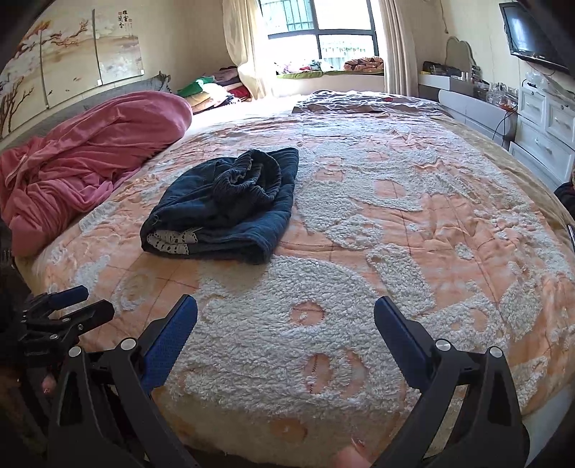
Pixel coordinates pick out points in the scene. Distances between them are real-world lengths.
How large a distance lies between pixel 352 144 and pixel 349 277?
0.367 metres

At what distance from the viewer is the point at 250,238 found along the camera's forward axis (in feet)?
0.660

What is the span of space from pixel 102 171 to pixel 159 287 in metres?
0.712

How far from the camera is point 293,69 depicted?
2354 mm

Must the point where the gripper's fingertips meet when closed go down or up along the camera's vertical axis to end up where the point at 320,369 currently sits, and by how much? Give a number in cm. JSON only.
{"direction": "down", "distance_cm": 5.1}

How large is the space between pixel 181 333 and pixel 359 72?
3.074 metres

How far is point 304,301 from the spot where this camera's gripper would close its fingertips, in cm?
4.6

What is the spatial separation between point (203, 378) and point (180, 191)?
235mm

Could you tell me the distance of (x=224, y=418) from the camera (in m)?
0.112

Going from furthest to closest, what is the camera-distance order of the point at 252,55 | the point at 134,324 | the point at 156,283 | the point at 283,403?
the point at 252,55 > the point at 156,283 > the point at 134,324 > the point at 283,403

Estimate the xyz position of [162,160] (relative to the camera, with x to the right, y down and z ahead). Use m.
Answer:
(-0.445, -0.278, 0.676)

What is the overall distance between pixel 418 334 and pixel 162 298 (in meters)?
0.216

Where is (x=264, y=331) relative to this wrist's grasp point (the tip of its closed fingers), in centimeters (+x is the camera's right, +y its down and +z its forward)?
(-1.7, 3.4, 2.5)

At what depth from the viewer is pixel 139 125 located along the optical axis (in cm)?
66.2

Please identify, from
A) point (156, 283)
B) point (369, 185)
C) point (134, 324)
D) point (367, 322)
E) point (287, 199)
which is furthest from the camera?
point (369, 185)

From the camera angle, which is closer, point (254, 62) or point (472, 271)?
point (472, 271)

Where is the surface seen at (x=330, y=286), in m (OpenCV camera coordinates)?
(0.038, 0.041, 0.178)

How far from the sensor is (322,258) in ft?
0.674

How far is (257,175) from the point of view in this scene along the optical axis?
0.913 ft

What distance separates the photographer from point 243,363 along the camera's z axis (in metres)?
0.136

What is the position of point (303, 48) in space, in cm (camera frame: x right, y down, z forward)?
(27.3, -281.7, 239.5)

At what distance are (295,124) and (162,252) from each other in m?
0.623

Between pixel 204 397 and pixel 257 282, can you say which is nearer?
pixel 204 397

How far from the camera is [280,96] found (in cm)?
238.9

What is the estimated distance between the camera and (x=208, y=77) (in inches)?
71.68

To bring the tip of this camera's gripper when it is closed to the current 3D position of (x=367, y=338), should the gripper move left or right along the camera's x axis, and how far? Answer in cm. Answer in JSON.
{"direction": "right", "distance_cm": 5.6}
